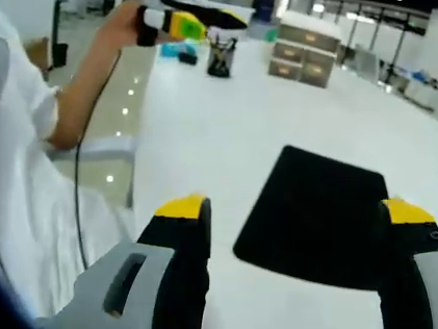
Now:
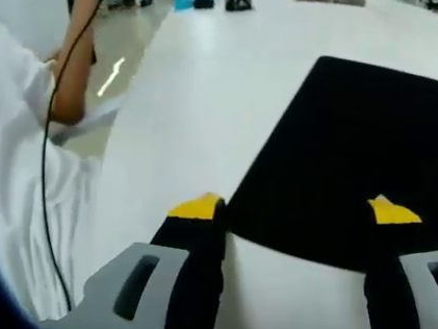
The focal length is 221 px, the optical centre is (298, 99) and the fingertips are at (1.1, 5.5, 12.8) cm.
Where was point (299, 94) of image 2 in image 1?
[270, 178]
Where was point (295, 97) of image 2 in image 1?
[268, 180]
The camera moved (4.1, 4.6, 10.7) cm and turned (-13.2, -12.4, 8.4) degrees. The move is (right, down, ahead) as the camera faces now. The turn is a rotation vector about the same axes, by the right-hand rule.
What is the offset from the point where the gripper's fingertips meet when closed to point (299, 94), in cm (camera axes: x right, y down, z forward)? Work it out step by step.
Match in image 1: (270, 178)
Lens distortion: too large to triangulate
Depth by eye: about 22.1 cm
Right of the camera = (x - centre x) * depth / focal length = (299 - 298) * 22.1 / 221 = 0.1 cm
Down from the camera = (y - centre y) * depth / focal length = (94 - 99) * 22.1 / 221 = -0.5 cm
Offset = (right, down, depth) - fingertips = (0.1, -0.5, 22.1) - (1.1, 5.5, 12.8) = (-1.0, -6.0, 9.3) cm
Between the fingers? no
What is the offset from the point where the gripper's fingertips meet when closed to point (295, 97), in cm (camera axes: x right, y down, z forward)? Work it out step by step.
Match in image 1: (268, 180)
Lens distortion: small
Without the rotation = (268, 180) rotated by (13.2, 12.4, -8.4) degrees = (324, 126)
Disparity in x = 324 - 295 = 29 px
Pixels from centre = 324 - 298 = 26 px
Depth = (focal length * move right - pixels from centre * move ahead) / disparity = (221 * 4.1 - 26 * 10.7) / 29 = (906.1 - 278.2) / 29 = 627.9 / 29 = 21.7 cm
Right of the camera = (x - centre x) * depth / focal length = (295 - 298) * 21.7 / 221 = -0.3 cm
Down from the camera = (y - centre y) * depth / focal length = (97 - 99) * 21.7 / 221 = -0.2 cm
Offset = (right, down, depth) - fingertips = (-0.3, -0.2, 21.7) - (1.1, 5.5, 12.8) = (-1.4, -5.7, 8.9) cm
Between the fingers? no
